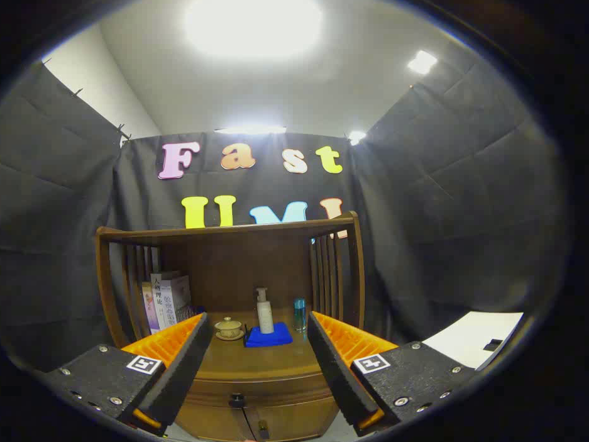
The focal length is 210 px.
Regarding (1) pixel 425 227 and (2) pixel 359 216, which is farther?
(2) pixel 359 216

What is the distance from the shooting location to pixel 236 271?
2.172ft

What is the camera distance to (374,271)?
1178 mm

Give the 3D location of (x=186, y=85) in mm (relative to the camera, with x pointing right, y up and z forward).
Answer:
(-1262, 2054, 1816)

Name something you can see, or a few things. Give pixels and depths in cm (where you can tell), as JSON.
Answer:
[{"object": "brown wooden countertop", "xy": [265, 361], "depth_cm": 39.7}, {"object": "slim teal bottle", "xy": [299, 314], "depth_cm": 58.7}, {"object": "white sheet", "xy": [473, 339]}, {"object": "slatted wooden side rail", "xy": [127, 289], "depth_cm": 35.8}, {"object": "small dark round knob", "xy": [236, 400]}, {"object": "saucer", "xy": [229, 337], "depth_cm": 50.1}]

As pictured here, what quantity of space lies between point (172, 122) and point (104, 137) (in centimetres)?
193.0

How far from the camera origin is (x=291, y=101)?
237.8 centimetres

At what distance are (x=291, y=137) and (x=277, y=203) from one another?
0.632 metres

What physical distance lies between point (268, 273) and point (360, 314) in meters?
0.399

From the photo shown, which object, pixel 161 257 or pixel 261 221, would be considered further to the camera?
pixel 261 221

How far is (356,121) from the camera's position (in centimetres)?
275.8

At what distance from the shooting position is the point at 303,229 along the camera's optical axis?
41.9 centimetres

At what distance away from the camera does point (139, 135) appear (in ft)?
6.056

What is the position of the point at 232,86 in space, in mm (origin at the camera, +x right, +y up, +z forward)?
(-678, 2007, 2016)

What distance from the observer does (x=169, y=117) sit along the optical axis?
2.287m

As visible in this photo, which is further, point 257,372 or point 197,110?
point 197,110

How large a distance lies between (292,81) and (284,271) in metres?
2.605

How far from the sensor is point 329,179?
138.2 centimetres
